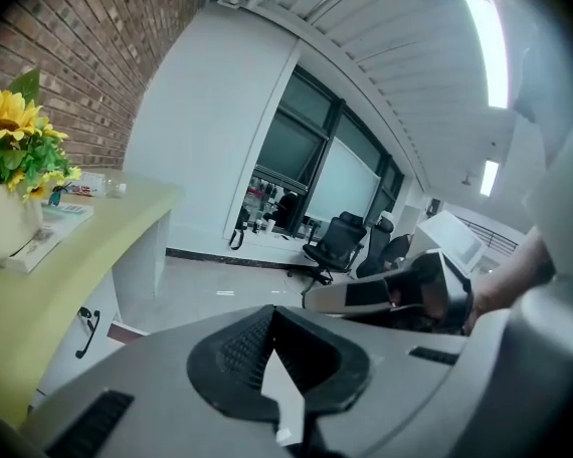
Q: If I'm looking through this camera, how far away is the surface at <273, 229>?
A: ~2.07 m
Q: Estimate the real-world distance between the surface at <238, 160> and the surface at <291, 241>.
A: ~1.13 m
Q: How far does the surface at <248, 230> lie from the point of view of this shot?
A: ~1.66 m
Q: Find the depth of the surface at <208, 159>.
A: ~1.14 m
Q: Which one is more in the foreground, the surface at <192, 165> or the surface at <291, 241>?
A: The surface at <192, 165>
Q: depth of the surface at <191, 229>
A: ~1.25 m
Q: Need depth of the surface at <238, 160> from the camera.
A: ~1.27 m
